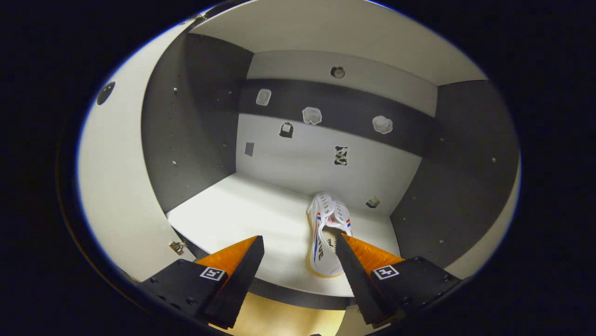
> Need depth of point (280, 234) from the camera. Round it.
I'd estimate 25 centimetres.
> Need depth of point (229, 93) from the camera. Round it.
I'd estimate 29 centimetres.
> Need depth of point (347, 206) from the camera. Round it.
I'd estimate 37 centimetres.
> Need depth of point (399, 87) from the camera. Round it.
I'd estimate 22 centimetres.
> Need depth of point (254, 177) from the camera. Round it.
I'd estimate 43 centimetres.
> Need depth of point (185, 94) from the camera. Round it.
I'd estimate 17 centimetres.
